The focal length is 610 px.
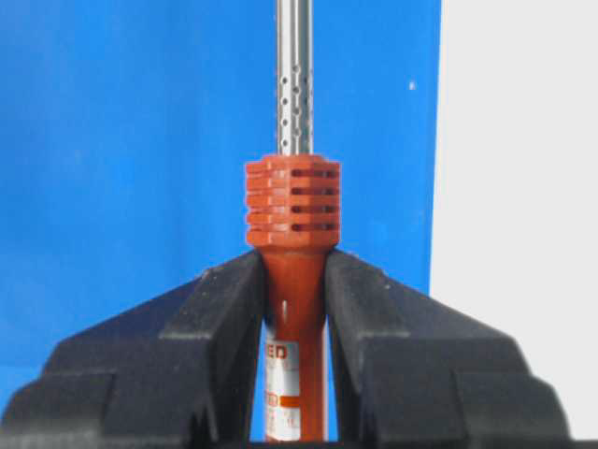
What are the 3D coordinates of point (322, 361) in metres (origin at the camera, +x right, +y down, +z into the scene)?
(0.007, 0.032, 0.154)

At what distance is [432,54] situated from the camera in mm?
292

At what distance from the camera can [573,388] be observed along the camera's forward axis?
1.007ft

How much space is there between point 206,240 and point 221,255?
0.035 feet

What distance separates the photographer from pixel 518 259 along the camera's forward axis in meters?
0.301

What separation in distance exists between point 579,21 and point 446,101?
0.074 metres

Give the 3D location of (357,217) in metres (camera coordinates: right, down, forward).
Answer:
(0.031, -0.008, 0.298)

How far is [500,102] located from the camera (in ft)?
0.969

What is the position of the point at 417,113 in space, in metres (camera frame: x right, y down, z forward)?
(0.059, -0.058, 0.294)

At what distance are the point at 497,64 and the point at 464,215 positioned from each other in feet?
0.246

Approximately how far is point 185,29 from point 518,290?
20.6cm

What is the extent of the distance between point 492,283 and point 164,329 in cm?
24.4

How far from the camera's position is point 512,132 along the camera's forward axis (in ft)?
0.972

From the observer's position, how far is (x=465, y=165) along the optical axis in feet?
0.977

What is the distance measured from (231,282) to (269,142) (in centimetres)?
18.6

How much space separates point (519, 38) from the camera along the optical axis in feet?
0.962

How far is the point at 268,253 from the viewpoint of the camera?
0.485ft

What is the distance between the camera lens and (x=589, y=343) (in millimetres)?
305
